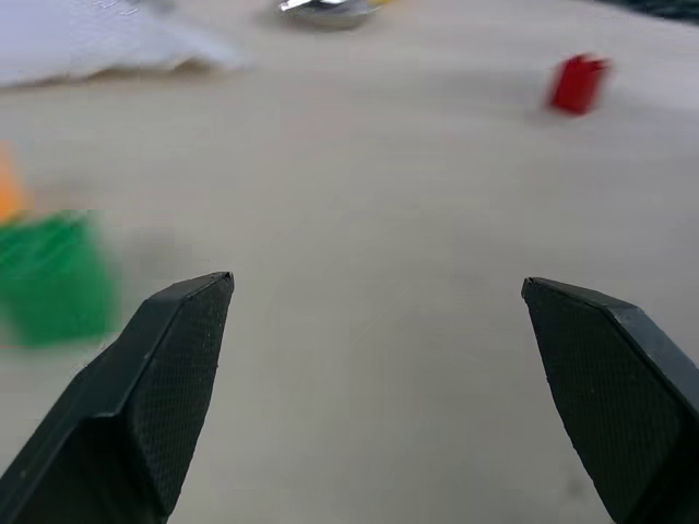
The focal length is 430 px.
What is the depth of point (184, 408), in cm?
7.1
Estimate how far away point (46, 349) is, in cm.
15.2
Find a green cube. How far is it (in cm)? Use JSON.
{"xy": [49, 278], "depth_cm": 14.3}
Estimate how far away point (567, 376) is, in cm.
8.2
